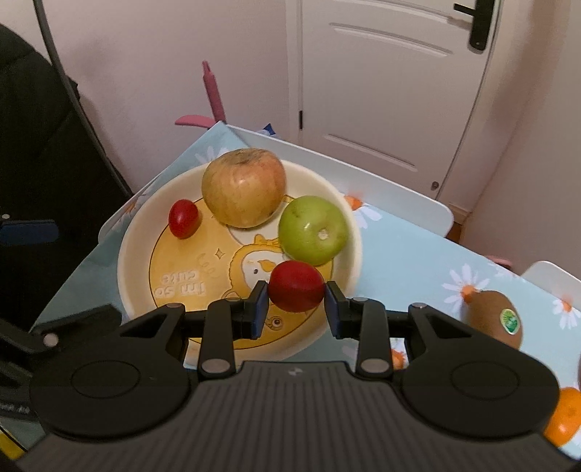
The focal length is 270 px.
lens-to-large yellow-red apple at (244, 187) distance: 20.2 centimeters
lens-to-kiwi at (496, 320) distance: 15.3 centimeters
lens-to-blue daisy cloth at (418, 261) distance: 22.7 centimeters
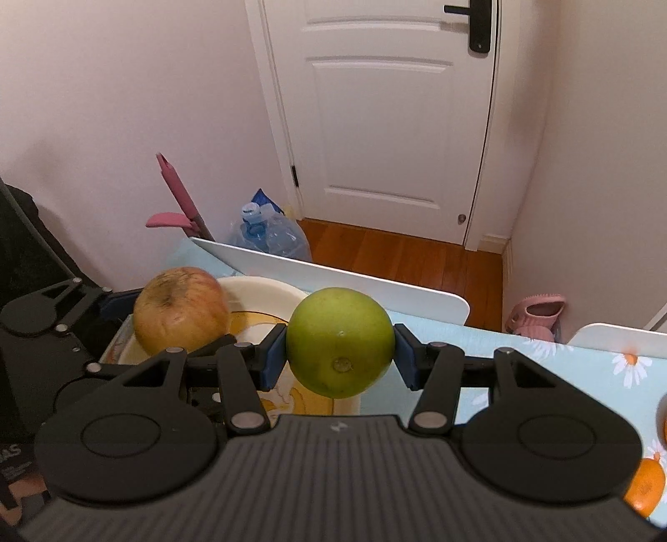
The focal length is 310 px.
lens-to-green fruit at (340, 344) distance: 11.4 centimeters
lens-to-spot at pixel (184, 199) distance: 41.9 centimeters
lens-to-spot at pixel (288, 23) distance: 83.6 centimeters
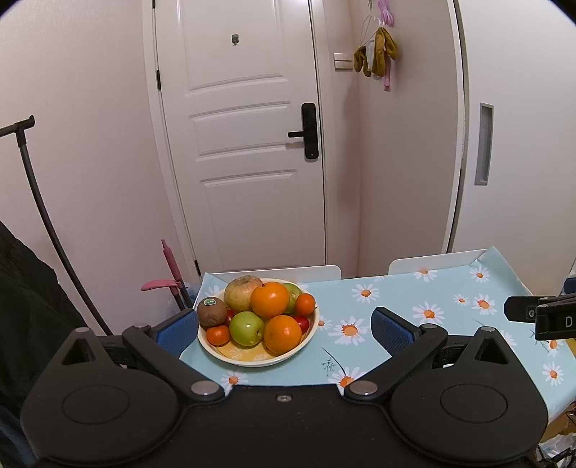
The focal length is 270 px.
lens-to-kiwi at (211, 311) distance: 40.0 centimeters
lens-to-green apple at (247, 328) distance: 38.5 centimeters
lens-to-tan apple at (239, 290) distance: 43.7 centimeters
